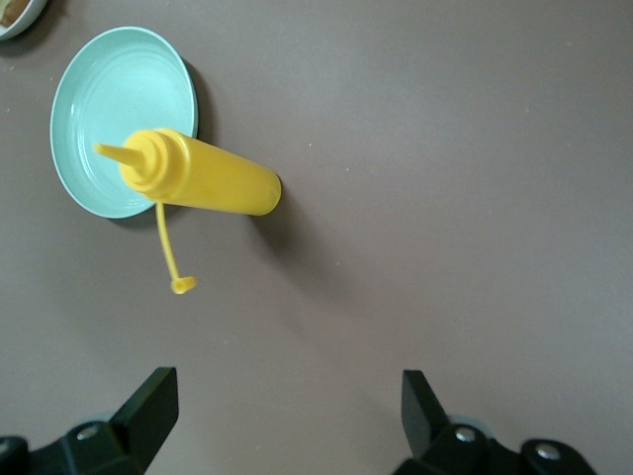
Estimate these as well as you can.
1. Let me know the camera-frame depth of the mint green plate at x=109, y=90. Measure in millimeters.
426
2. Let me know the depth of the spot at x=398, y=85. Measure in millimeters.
324
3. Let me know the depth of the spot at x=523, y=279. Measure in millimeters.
292
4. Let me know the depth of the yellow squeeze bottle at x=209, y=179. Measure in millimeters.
258
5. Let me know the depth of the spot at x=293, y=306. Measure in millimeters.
356
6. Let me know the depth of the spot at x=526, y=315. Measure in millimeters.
291
